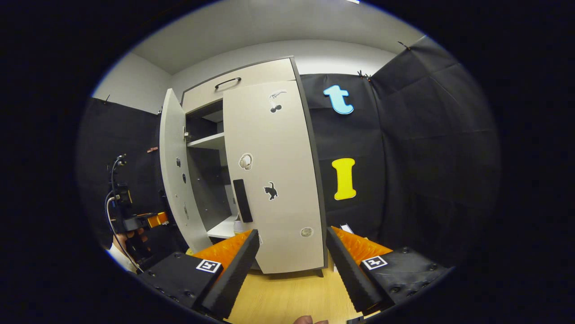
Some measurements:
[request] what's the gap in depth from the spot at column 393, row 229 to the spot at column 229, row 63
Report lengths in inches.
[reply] About 9.0 in
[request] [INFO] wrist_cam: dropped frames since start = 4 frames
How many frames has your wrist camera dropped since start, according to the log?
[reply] 4 frames
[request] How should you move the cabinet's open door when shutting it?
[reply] Swing it gently on its hinges
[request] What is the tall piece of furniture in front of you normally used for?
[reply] Storing things
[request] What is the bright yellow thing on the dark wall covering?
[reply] A letter I shape
